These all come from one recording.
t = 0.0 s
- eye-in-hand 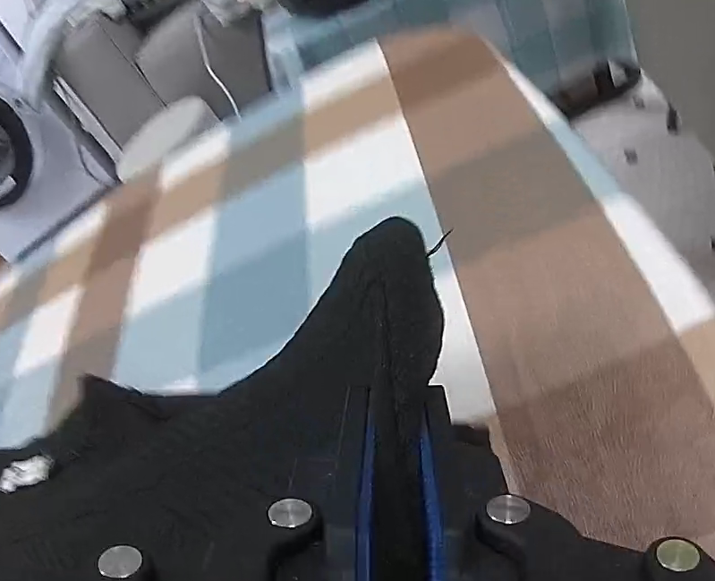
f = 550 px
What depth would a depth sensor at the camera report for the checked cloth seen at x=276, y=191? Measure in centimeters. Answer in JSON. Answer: {"estimate_cm": 33.3}
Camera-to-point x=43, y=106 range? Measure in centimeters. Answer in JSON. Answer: {"estimate_cm": 155.0}
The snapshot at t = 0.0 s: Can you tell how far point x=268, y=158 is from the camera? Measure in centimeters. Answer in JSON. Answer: {"estimate_cm": 36.4}
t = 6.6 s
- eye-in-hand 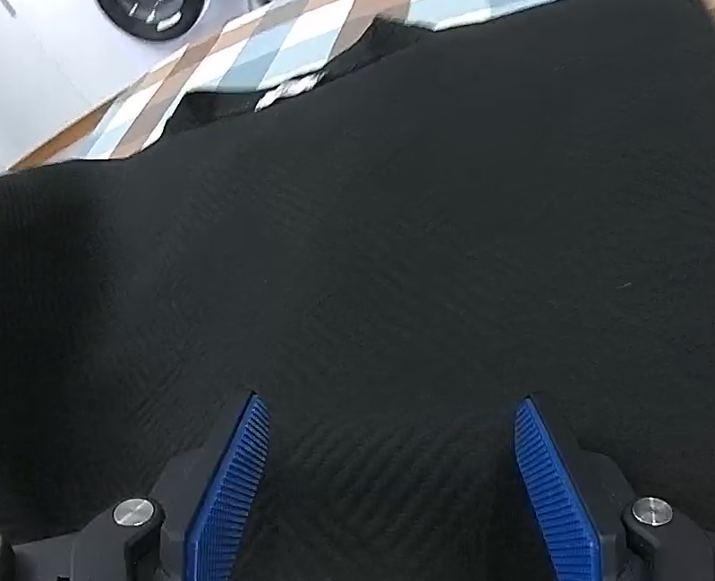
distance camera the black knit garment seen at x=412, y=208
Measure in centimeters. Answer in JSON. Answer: {"estimate_cm": 21.4}
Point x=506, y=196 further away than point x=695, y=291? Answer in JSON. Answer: {"estimate": true}
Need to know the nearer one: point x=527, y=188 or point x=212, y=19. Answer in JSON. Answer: {"estimate": "point x=527, y=188"}
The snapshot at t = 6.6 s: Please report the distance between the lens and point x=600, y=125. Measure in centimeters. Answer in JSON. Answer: {"estimate_cm": 19.8}
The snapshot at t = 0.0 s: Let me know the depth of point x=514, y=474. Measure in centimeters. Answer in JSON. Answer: {"estimate_cm": 16.3}
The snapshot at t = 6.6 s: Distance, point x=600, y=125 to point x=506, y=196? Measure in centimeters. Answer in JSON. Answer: {"estimate_cm": 5.1}
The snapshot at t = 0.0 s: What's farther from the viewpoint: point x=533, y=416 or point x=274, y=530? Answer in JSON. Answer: {"estimate": "point x=533, y=416"}
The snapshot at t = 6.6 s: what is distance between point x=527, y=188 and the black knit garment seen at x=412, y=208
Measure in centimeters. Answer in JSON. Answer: {"estimate_cm": 4.6}
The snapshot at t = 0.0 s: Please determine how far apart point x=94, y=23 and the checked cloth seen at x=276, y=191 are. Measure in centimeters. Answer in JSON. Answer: {"estimate_cm": 138.0}
